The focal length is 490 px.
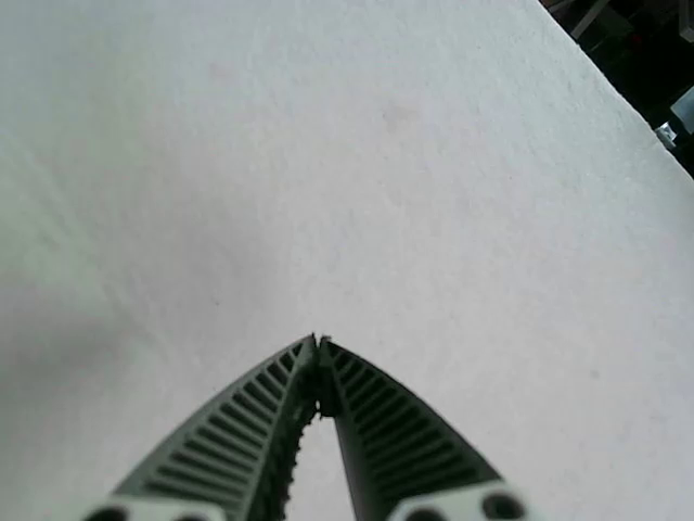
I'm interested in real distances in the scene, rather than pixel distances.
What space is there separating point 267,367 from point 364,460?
34 millimetres

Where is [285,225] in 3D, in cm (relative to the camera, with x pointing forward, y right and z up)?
(19.5, -2.5, 1.4)

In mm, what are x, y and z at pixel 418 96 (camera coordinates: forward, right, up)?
(246, 35, 83)

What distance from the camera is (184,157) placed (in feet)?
0.622

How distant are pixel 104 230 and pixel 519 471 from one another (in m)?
0.181

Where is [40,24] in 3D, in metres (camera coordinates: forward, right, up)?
(0.188, -0.118, 0.091)

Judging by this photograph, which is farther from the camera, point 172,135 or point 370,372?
point 172,135

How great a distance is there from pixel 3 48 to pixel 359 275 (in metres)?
0.158

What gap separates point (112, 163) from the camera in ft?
0.587

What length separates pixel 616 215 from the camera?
26.8 cm

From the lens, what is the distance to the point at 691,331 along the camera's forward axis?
0.257 m

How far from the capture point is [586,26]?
1.133 metres

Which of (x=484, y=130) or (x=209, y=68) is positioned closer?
(x=209, y=68)

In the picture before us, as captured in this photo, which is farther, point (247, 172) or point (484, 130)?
point (484, 130)

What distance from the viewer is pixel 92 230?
16.8 cm

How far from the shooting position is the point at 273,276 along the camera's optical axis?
0.186 metres

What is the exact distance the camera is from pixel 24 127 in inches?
6.78

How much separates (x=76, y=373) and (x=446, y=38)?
238 millimetres

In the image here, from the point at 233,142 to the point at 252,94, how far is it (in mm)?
26

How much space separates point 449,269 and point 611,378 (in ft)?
0.304

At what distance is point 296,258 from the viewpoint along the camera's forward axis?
19.2 centimetres

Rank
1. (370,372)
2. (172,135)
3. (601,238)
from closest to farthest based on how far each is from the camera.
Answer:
(370,372), (172,135), (601,238)

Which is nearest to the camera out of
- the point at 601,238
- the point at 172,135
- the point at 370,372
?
the point at 370,372
